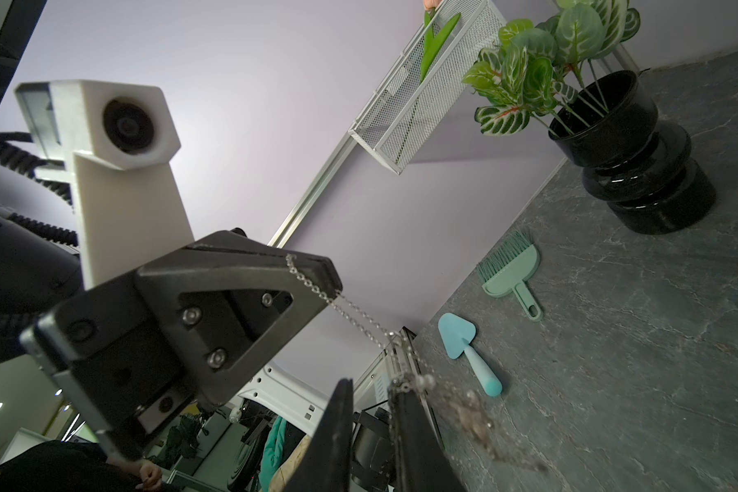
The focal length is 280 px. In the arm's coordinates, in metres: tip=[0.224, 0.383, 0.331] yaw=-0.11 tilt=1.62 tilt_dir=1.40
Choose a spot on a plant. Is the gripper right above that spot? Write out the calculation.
Plant: pixel (517, 74)
Where the gripper would land: below the image
Gap right in the image ≈ 0.200 m
Gap up in the image ≈ 0.284 m
Image right, in the arm's axes = (cos(yaw), sin(yaw)) = (cos(-0.11), sin(-0.11)) = (0.994, -0.110)
Image up, in the arm's axes = (-sin(yaw), cos(yaw)) = (0.110, 0.994)
Move = gap right × image right + gap up × image up = 0.200 × (0.994, -0.110) + 0.284 × (0.110, 0.994) = (0.230, 0.260) m
New position = tip + move = (0.224, 0.383) + (0.230, 0.260) = (0.454, 0.643) m
Length of the move = √(0.230² + 0.260²) = 0.347 m
Lined up (within 0.02 m)? 0.347 ≥ 0.02, so no
